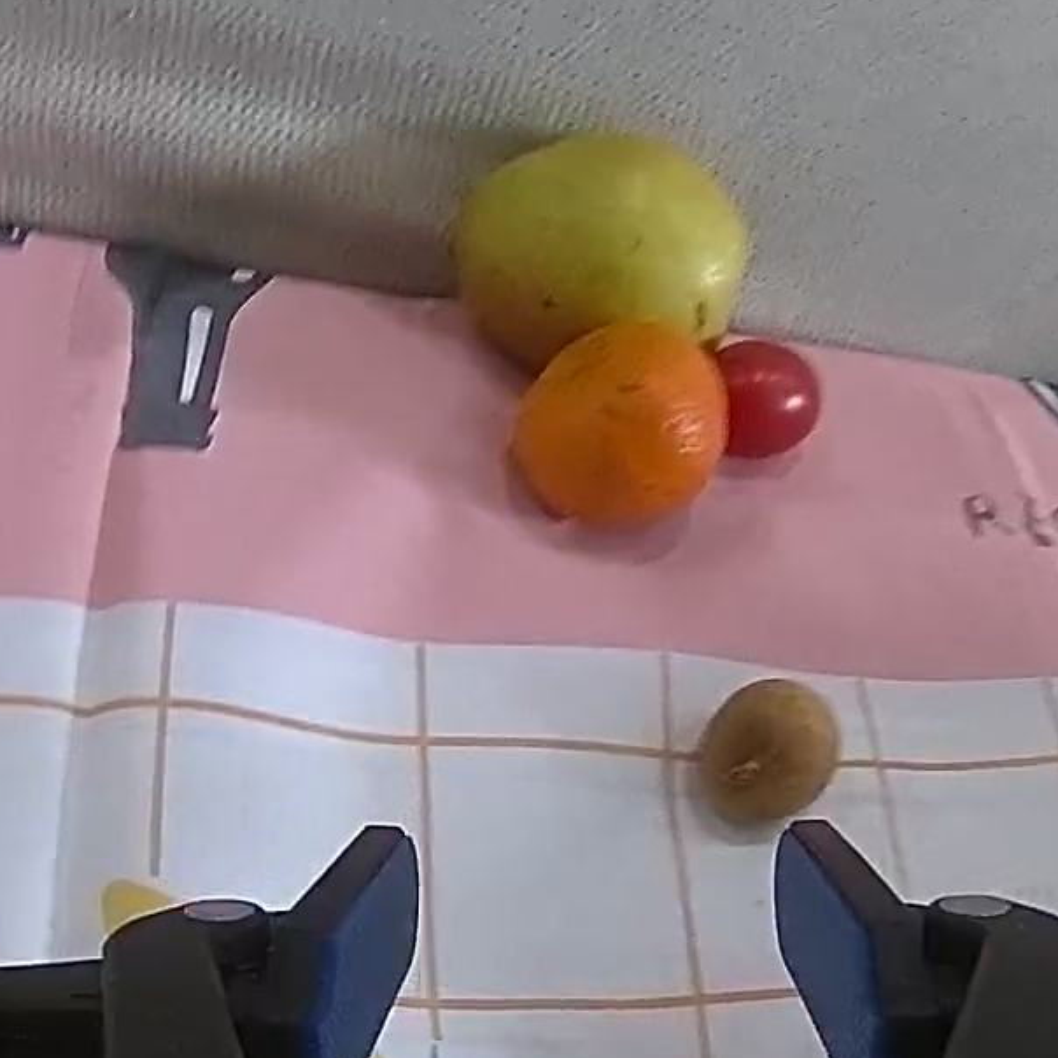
For a loop over y counting down from height-1 in top-left-origin pixel coordinates, which is reached first, the small red tomato-shaped fruit at pixel (768, 380) or the brown kiwi?
(A) the brown kiwi (B) the small red tomato-shaped fruit
-> A
For the brown kiwi to be deleted by the crop, which half of the frame should be trimmed off, left or right?
(A) left (B) right
-> B
